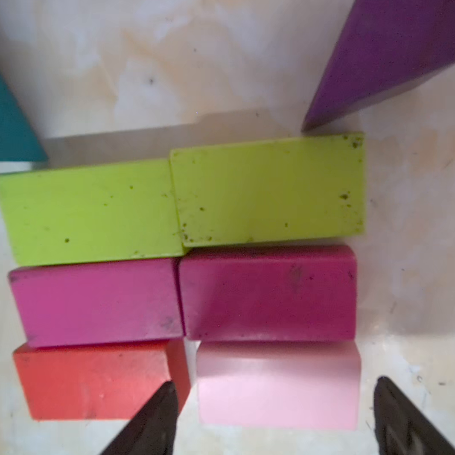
- If the rectangular red block @ (94, 382) tows the pale pink block @ (265, 383) behind it, which way is the pair heading in the image, right or left?
- left
- From the camera's angle, does the pink wooden block @ (282, 293) head right if it's pushed at the rectangular red block @ (94, 382)?
- no
- If detections are sorted by top-left-origin y in ascending order, which comes first, the rectangular red block @ (94, 382) or the pink wooden block @ (282, 293)?
- the pink wooden block
- Once the picture is rotated 180 degrees, which would have the larger top-origin y pixel value, the pale pink block @ (265, 383) or the pink wooden block @ (282, 293)?
- the pink wooden block
